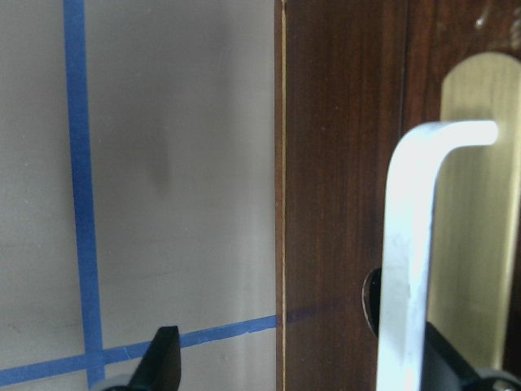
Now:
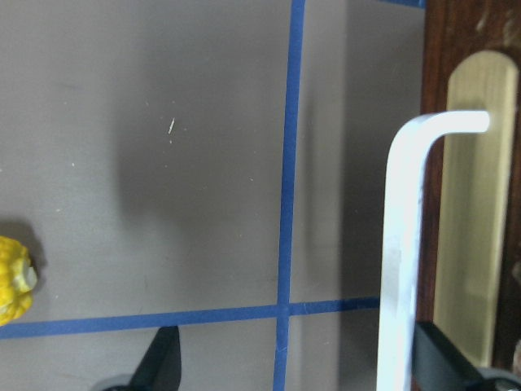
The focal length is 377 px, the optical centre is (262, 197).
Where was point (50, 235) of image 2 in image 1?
out of view
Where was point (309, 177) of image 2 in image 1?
[115, 193]
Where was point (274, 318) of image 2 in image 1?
[83, 371]
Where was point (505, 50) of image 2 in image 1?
moved
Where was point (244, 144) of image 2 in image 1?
[8, 155]
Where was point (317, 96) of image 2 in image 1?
[115, 88]
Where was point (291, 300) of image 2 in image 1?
[104, 346]
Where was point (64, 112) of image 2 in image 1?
out of view
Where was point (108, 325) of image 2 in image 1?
out of view
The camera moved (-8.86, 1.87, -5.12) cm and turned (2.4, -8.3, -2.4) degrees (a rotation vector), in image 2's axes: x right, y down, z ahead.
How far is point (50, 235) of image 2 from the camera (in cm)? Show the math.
In image 1: out of view, so can't triangulate
Estimated depth ≈ 23.8 cm
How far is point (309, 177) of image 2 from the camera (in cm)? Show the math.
In image 1: (115, 193)
Lens distortion: small
Without the rotation = (115, 193) rotated by (-2.4, 8.3, 2.4) degrees = (175, 204)
Shift in x = 175 - 309 = -134 px
Pixels from centre = 175 - 262 = -87 px
Depth = (focal length * move right - pixels from centre * move ahead) / shift = (377 * (-8.86) - (-87) * (-5.12)) / (-134) = (-3340.22 - 445.44) / (-134) = -3785.66 / (-134) = 28.3 cm
